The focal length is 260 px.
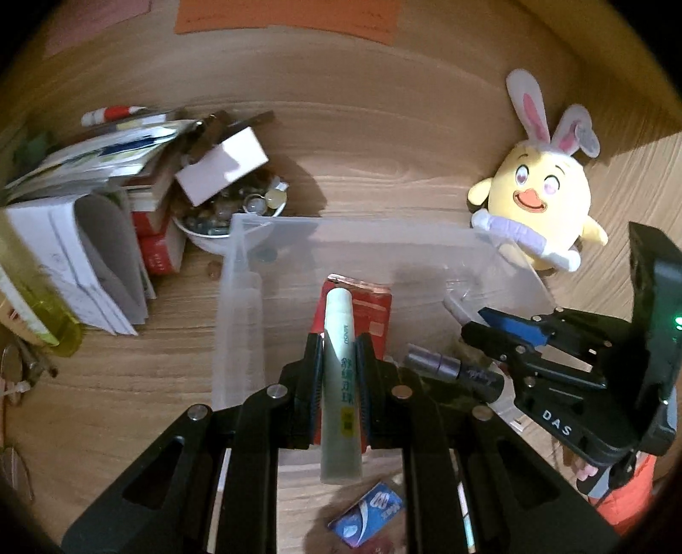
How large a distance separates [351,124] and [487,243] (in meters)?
0.190

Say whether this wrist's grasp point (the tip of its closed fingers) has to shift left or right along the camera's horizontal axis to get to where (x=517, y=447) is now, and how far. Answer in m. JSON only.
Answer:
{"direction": "right", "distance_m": 0.048}

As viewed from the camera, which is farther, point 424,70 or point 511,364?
point 424,70

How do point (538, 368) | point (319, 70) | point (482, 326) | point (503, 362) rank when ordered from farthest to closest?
point (319, 70)
point (482, 326)
point (503, 362)
point (538, 368)

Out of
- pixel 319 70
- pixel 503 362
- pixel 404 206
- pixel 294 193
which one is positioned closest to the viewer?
pixel 503 362

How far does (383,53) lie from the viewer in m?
0.191

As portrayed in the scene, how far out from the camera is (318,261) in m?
0.211

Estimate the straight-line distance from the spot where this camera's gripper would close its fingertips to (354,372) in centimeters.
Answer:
2.3

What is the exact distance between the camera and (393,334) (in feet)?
0.719

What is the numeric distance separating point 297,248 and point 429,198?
24.6 cm

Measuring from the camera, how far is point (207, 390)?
159mm

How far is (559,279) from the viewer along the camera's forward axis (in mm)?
321

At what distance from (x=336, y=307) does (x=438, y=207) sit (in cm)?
30.6

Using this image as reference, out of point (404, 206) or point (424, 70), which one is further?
point (404, 206)

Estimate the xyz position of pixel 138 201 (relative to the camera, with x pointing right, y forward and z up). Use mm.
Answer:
(-146, 143, 54)

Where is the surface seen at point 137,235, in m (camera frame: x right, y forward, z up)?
(-0.161, 0.160, 0.032)

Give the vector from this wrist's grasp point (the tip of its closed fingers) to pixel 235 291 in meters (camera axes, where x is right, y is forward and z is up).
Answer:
(-0.059, 0.009, 0.025)

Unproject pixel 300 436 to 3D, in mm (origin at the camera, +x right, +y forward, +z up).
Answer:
(-12, 65, -47)

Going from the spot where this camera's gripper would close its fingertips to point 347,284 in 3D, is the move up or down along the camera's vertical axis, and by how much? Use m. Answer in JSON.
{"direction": "up", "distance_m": 0.027}

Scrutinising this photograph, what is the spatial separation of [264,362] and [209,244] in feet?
0.348

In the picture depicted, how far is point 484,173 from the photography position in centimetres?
34.0

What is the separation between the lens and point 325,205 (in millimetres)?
320

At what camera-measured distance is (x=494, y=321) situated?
0.543 feet

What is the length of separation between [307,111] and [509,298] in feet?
0.923

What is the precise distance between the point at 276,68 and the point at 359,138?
12.3cm

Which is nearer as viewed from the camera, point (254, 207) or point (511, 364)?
point (511, 364)

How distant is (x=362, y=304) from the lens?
0.192 meters
